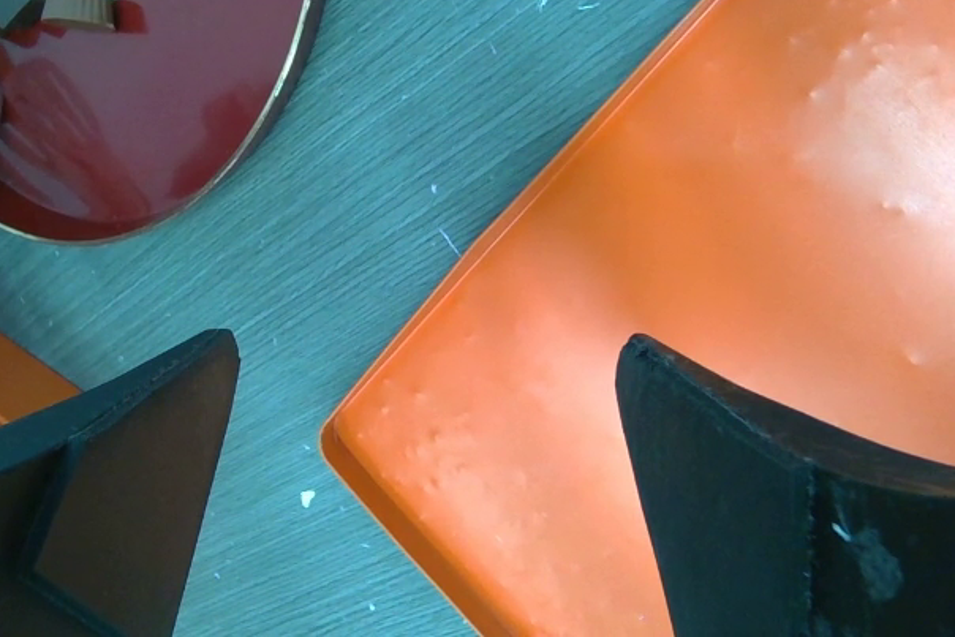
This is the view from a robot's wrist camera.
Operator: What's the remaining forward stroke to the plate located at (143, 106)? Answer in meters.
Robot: 0.200 m
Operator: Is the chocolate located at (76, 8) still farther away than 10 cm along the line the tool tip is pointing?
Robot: yes
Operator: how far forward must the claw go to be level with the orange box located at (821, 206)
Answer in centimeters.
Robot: 9.2 cm
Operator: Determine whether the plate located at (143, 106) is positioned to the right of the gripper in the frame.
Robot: no
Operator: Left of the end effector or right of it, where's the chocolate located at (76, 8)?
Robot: left
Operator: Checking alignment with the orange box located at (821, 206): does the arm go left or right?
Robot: right
